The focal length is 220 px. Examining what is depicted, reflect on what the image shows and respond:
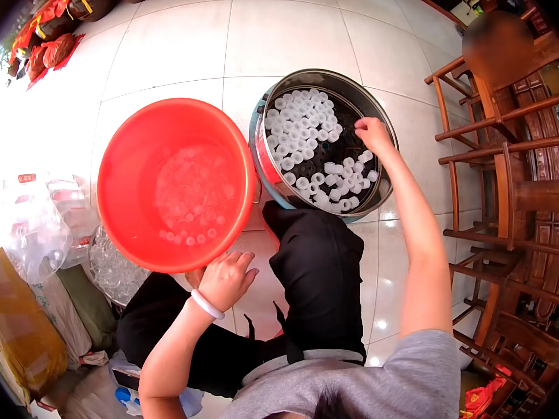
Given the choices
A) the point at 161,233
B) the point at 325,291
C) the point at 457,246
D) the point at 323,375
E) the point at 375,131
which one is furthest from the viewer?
the point at 457,246

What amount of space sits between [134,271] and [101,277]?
146mm

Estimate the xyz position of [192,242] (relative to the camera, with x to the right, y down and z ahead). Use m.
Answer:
(-0.229, 0.086, 0.530)

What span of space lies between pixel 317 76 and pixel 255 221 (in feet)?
1.639

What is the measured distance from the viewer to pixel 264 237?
0.755 meters

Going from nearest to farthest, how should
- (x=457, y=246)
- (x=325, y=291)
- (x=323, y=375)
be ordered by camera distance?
(x=323, y=375)
(x=325, y=291)
(x=457, y=246)

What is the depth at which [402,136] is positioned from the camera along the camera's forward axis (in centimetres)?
78.3

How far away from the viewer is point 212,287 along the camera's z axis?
29.1 centimetres

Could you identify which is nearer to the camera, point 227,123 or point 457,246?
point 227,123

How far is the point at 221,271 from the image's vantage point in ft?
0.987

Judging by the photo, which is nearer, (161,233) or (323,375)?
(323,375)

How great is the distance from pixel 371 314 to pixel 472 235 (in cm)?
60.0

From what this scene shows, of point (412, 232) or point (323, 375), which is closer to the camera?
point (323, 375)

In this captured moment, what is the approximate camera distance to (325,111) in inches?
17.75

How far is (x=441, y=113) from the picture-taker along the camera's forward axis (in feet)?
2.419

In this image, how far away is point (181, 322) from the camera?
0.841 feet

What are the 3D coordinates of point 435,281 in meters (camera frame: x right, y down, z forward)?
(0.213, 0.099, 0.223)

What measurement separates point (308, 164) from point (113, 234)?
45.1 cm

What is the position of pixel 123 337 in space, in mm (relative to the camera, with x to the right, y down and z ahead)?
(-263, 215, 239)

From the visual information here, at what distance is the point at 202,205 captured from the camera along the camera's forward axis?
1.944ft

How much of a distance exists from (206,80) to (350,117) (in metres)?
0.572

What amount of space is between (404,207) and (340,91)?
31.7 centimetres

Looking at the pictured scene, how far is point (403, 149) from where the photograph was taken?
2.564 ft
